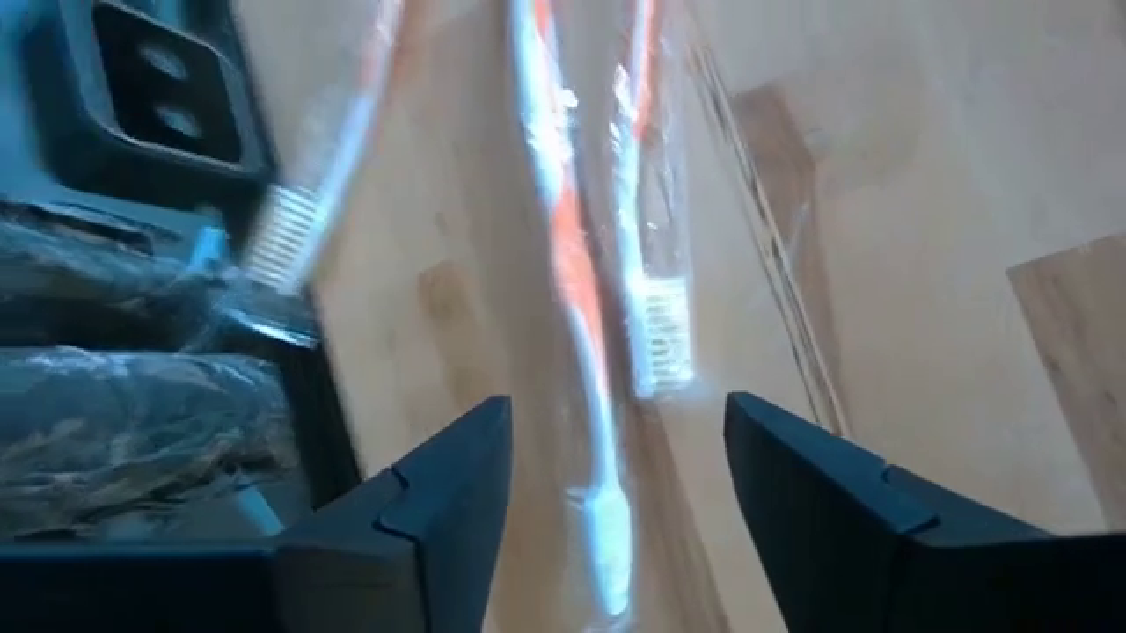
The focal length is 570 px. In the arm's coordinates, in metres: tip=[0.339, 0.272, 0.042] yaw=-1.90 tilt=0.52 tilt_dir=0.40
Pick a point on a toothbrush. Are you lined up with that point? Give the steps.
Toothbrush: at (646, 222)
Where the gripper would land: (669, 390)
Gap right in the picture ≈ -0.006 m
Gap up in the picture ≈ 0.043 m
Picture right, in the arm's axes = (cos(yaw), sin(yaw)) = (cos(-1.90), sin(-1.90)) = (-0.323, -0.946)
Picture up, in the arm's axes = (-sin(yaw), cos(yaw)) = (0.946, -0.323)
Move = gap right × picture right + gap up × picture up = -0.006 × (-0.323, -0.946) + 0.043 × (0.946, -0.323) = (0.043, -0.008) m
New position = tip + move = (0.339, 0.272) + (0.043, -0.008) = (0.382, 0.264) m
Length of the move = √(0.043² + (-0.008)²) = 0.044 m
Lined up (within 0.02 m)? 0.044 ≥ 0.02, so no
